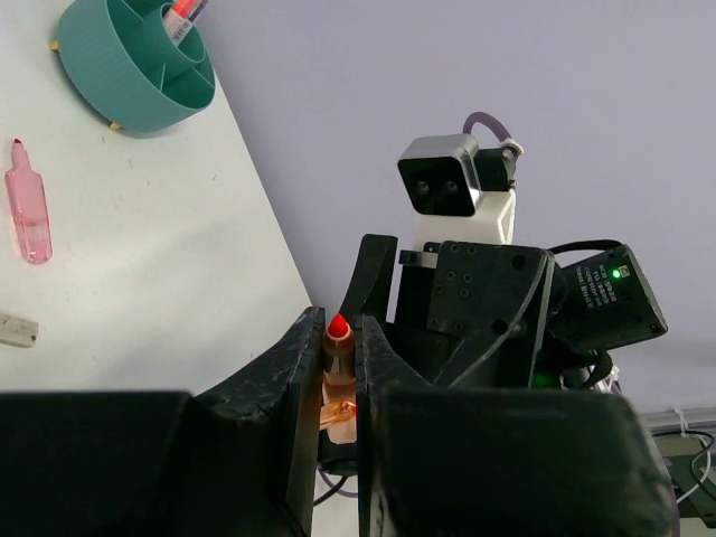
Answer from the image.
Operator: What would a ruler say the pink marker is, lengthwise? A rough figure will do.
Robot: 116 millimeters.
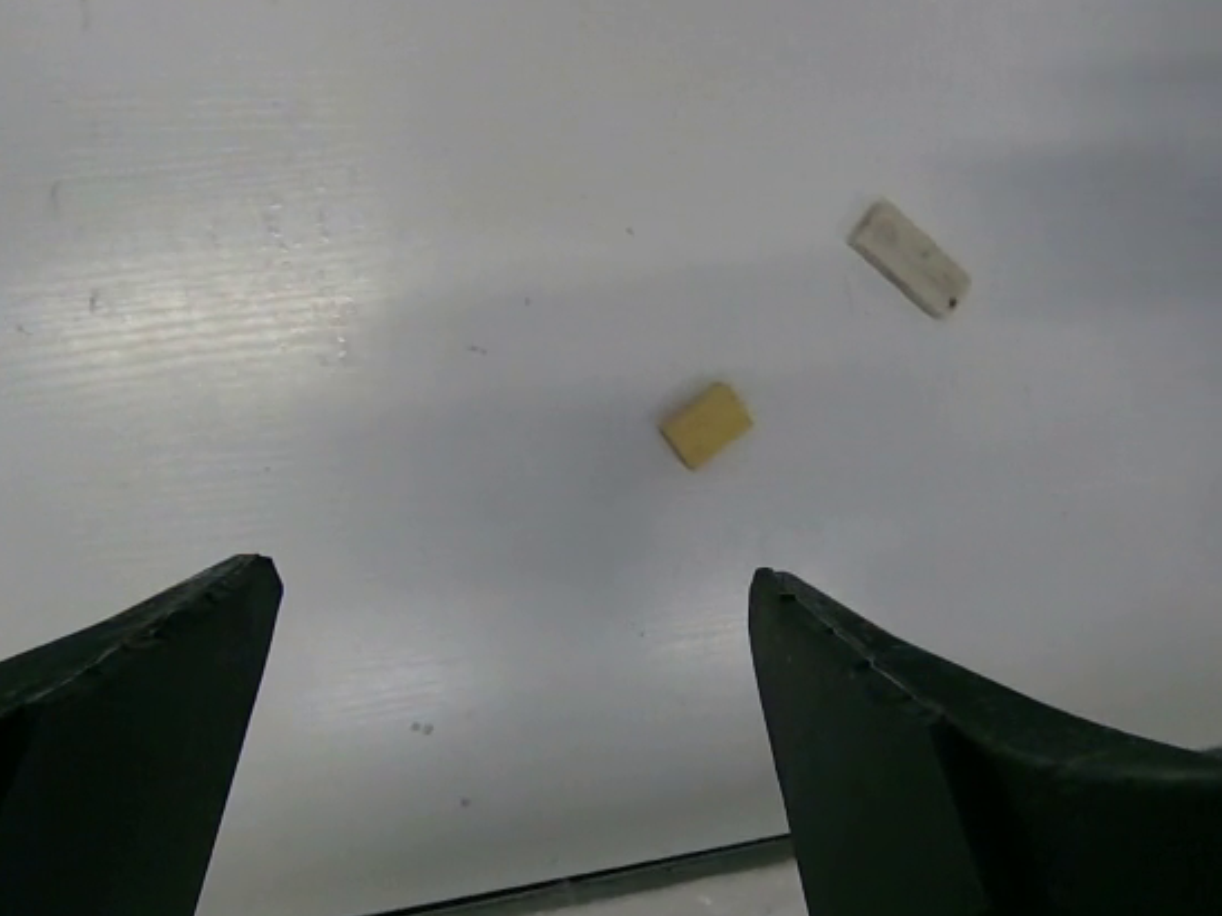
Operator: What would a ruler say the small white eraser at column 888, row 240 is, lengthwise? A rough figure will do.
Robot: 57 millimeters.
